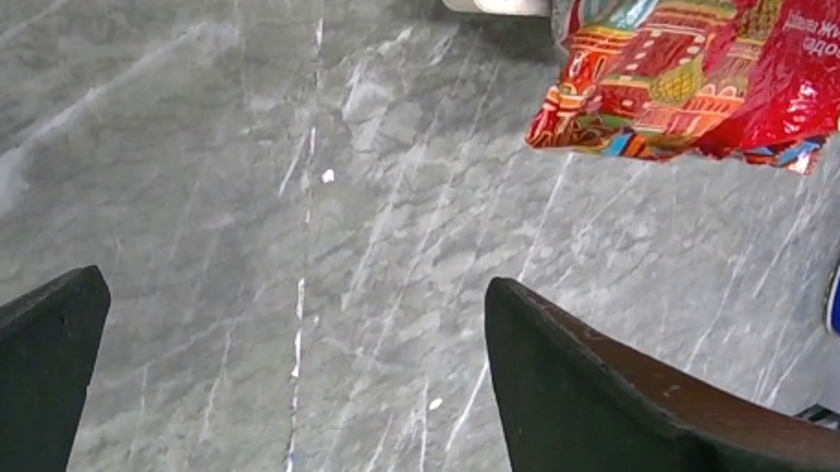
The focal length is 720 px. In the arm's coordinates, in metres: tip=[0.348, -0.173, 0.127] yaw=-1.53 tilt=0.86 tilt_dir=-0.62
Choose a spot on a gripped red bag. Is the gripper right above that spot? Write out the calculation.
Gripped red bag: at (750, 78)
Going straight down, the gripper lands at: (106, 190)
Gap right in the image: about 0.196 m
Gap up in the image: about 0.038 m
Image right, in the arm's axes = (cos(yaw), sin(yaw)) = (cos(-1.53), sin(-1.53)) = (0.041, -0.999)
Image up, in the arm's axes = (-sin(yaw), cos(yaw)) = (0.999, 0.041)
Move = gap right * image right + gap up * image up = 0.196 * (0.041, -0.999) + 0.038 * (0.999, 0.041) = (0.046, -0.194) m
Target = tip + move = (0.348, -0.173) + (0.046, -0.194) = (0.394, -0.367) m
Distance to move = sqrt(0.046^2 + (-0.194)^2) = 0.199 m
Lined up (within 0.02 m)? 0.199 >= 0.02, so no
